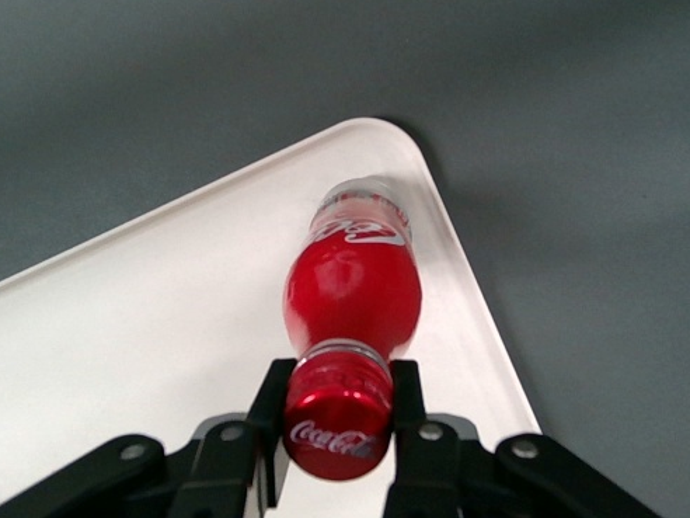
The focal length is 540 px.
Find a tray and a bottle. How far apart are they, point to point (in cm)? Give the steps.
Tray: pixel (145, 330), depth ≈ 33.0 cm
Bottle: pixel (354, 285), depth ≈ 17.9 cm
Offset across the image ≈ 14.2 cm
Depth offset = 33.0 - 17.9 = 15.1 cm
Straight-line distance = sqrt(offset across the image^2 + depth offset^2) = sqrt(14.2^2 + 15.1^2) = 20.7 cm
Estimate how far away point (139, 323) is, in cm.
33.0
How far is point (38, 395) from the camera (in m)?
0.342
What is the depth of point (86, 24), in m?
0.312
